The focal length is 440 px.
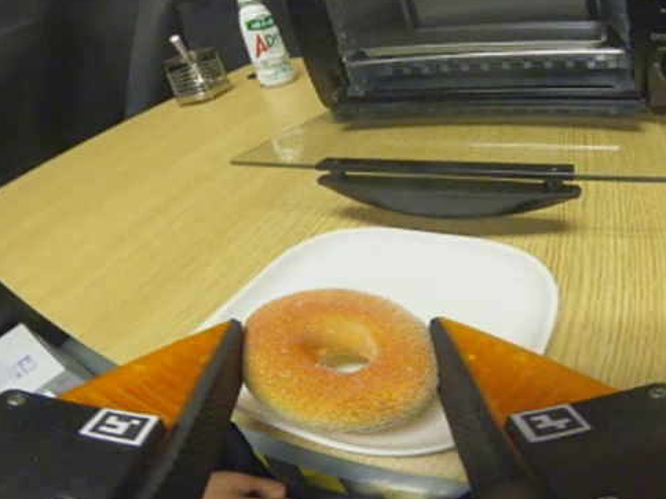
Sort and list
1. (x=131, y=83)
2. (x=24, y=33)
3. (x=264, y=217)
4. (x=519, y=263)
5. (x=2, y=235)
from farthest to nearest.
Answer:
1. (x=131, y=83)
2. (x=24, y=33)
3. (x=2, y=235)
4. (x=264, y=217)
5. (x=519, y=263)

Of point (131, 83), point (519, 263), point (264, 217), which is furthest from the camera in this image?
point (131, 83)

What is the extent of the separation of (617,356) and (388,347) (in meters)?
0.112

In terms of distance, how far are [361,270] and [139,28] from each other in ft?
3.911

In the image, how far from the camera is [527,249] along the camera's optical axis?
23.0 cm

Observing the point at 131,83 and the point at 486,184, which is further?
the point at 131,83

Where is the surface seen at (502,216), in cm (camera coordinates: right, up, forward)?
(10.5, 2.0, 25.9)

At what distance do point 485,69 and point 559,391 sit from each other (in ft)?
1.126

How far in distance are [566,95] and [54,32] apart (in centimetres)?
116.8

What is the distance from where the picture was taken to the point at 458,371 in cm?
11.6

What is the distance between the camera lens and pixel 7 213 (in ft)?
1.625

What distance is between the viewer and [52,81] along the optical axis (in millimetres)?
899

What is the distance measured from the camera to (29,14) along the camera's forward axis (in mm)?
758

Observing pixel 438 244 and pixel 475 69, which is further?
pixel 475 69

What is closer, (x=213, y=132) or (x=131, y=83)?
(x=213, y=132)

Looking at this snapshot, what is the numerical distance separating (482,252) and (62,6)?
3.975 ft

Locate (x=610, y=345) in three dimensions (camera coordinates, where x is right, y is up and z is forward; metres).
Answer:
(0.123, -0.057, 0.169)

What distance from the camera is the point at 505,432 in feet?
0.264

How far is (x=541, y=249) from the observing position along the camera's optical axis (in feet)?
0.747

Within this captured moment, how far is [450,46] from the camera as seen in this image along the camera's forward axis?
1.172 feet

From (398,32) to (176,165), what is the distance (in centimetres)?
30.3

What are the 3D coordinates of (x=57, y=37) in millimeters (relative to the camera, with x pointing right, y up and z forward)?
(-732, 583, 852)

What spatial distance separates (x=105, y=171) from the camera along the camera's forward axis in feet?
1.693
